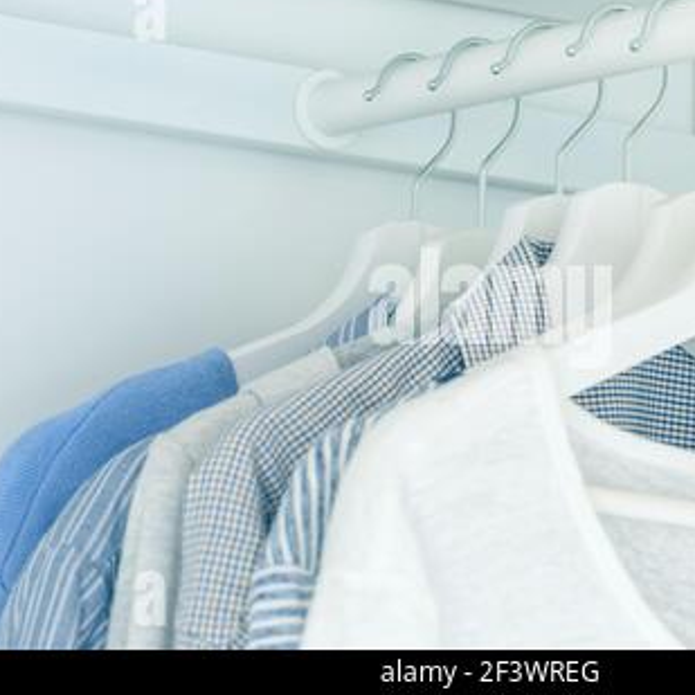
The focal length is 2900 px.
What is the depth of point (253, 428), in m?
1.908
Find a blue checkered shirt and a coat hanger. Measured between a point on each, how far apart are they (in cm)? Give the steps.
Blue checkered shirt: pixel (302, 419), depth ≈ 194.1 cm
Coat hanger: pixel (349, 282), depth ≈ 231.6 cm
Offset across the image ≈ 10.0 cm
Depth offset = 231.6 − 194.1 = 37.5 cm
Distance = √(offset across the image² + depth offset²) = √(10.0² + 37.5²) = 38.8 cm
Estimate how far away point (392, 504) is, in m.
1.780
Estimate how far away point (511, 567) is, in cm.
181.0
